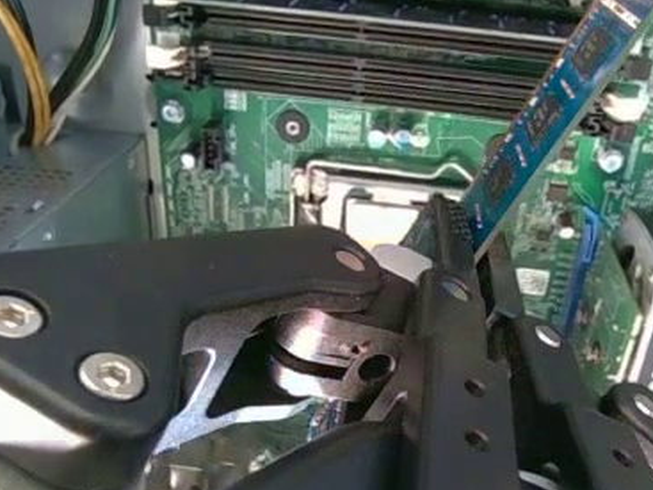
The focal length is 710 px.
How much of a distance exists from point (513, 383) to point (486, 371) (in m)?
0.018

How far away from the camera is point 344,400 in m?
0.117

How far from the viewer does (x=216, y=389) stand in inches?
4.16

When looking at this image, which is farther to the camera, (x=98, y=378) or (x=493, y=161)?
(x=493, y=161)

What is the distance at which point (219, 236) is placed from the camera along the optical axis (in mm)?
109

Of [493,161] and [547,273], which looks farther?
[547,273]

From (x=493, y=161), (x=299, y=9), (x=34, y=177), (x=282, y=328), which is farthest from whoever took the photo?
(x=34, y=177)

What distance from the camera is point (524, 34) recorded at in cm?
21.6

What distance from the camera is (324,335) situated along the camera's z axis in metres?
0.114

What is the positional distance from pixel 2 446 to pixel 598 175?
220 mm

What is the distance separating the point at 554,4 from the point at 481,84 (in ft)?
0.110

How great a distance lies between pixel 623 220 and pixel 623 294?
3.2 centimetres

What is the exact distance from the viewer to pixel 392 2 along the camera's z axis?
22.6 centimetres

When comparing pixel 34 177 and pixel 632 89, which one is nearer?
pixel 632 89

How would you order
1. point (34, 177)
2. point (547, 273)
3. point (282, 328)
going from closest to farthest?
point (282, 328), point (34, 177), point (547, 273)

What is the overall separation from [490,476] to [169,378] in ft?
0.124

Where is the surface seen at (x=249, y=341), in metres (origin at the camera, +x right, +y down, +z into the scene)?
(-0.012, 0.016, 0.115)

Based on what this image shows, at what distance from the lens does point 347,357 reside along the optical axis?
117 mm

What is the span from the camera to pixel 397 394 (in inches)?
3.93

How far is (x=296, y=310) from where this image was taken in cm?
11.1

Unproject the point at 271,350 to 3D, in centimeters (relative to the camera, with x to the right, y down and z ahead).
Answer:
(-0.9, 1.7, 11.5)

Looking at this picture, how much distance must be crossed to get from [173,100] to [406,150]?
0.278 feet

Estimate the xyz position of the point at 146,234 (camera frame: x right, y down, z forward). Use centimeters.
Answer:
(-7.1, -0.4, 29.3)
